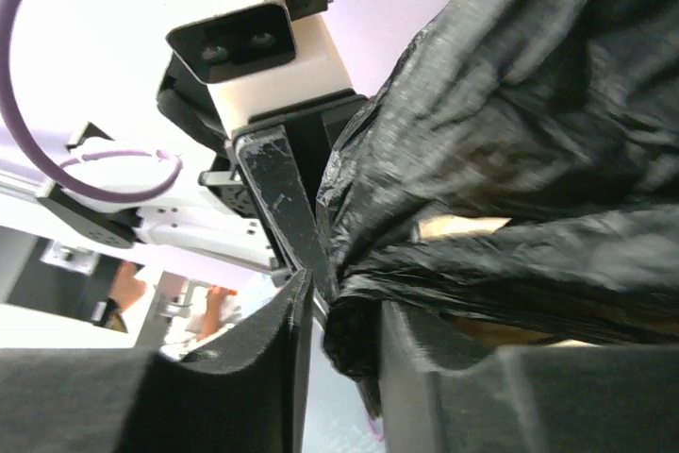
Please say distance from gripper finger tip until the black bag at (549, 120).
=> Roughly 84 mm
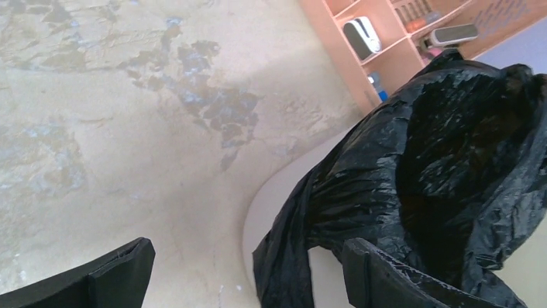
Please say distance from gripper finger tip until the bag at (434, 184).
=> Roughly 193 mm
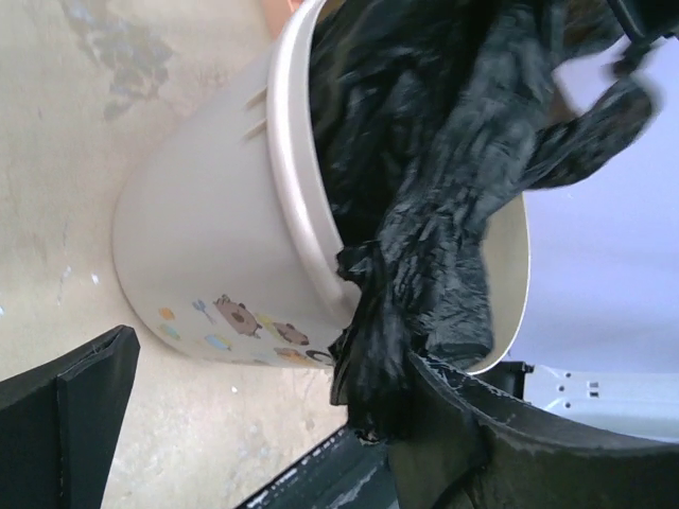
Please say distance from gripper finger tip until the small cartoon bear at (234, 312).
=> Roughly 115 mm
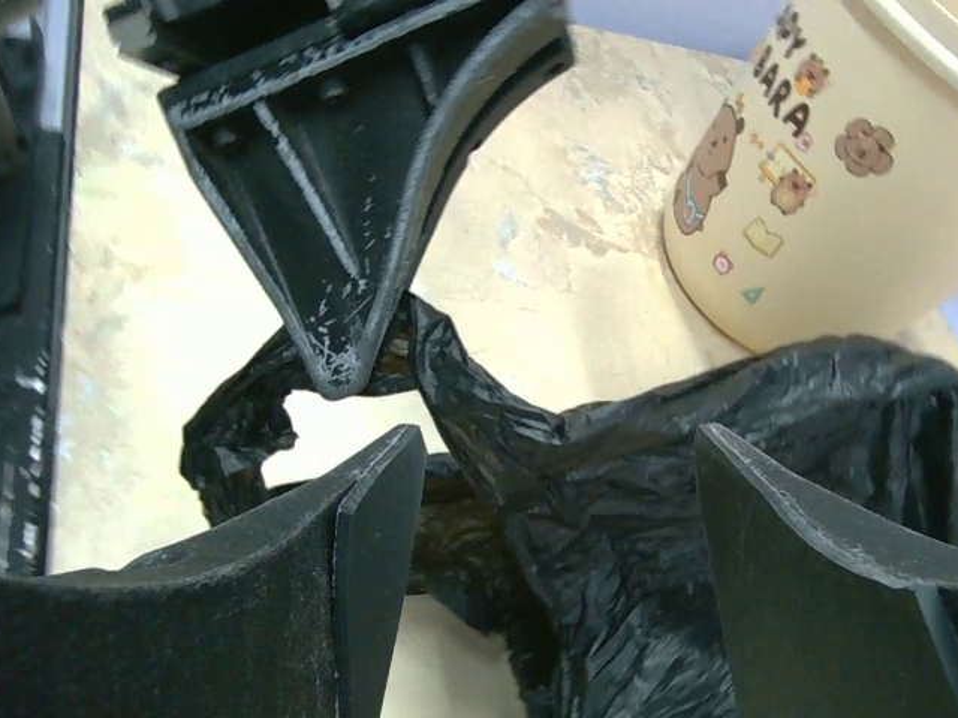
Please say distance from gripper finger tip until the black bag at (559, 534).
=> Roughly 97 mm
